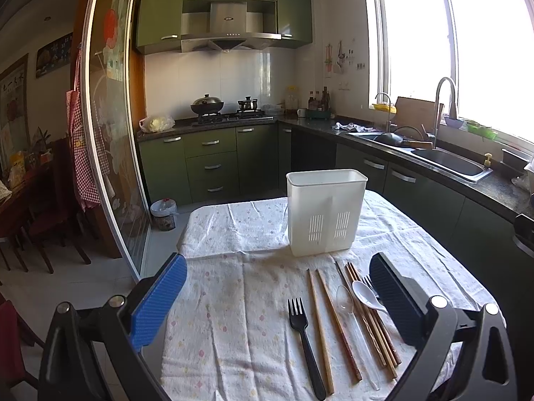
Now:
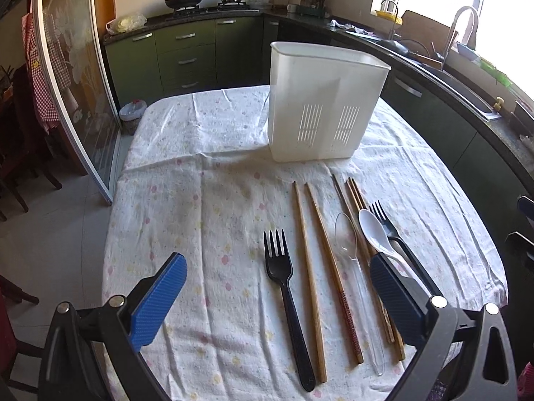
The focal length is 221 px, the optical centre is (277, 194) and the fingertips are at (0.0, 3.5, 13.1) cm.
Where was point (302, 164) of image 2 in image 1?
[314, 256]
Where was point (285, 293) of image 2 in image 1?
[303, 336]
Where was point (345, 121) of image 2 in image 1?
[340, 224]
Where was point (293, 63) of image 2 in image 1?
[301, 191]
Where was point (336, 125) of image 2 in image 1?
[334, 227]
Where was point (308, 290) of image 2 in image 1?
[319, 335]
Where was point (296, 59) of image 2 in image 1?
[303, 187]
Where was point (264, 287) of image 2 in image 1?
[289, 334]
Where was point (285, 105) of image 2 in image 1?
[298, 218]
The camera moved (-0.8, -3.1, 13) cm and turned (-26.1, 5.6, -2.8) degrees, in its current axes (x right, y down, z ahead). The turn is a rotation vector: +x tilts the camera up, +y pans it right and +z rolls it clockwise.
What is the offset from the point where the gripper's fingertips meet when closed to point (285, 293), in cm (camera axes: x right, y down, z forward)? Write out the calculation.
In image 1: (303, 336)
Lens distortion: too large to triangulate
Estimated depth ~ 19.8 cm
Right of the camera ~ 0.8 cm
Down from the camera ~ 9.5 cm
Offset = (right, down, depth) - fingertips = (0.8, 9.5, 19.8) - (0.0, 3.5, 13.1) = (0.8, 6.0, 6.7) cm
Between the fingers? no
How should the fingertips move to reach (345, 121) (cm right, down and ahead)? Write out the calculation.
In image 1: (340, 224)
Lens distortion: too large to triangulate
Estimated depth ~ 27.2 cm
Right of the camera ~ 9.0 cm
Down from the camera ~ -9.5 cm
Offset = (right, down, depth) - fingertips = (9.0, -9.5, 27.2) - (0.0, 3.5, 13.1) = (9.0, -13.0, 14.1) cm
Between the fingers? no
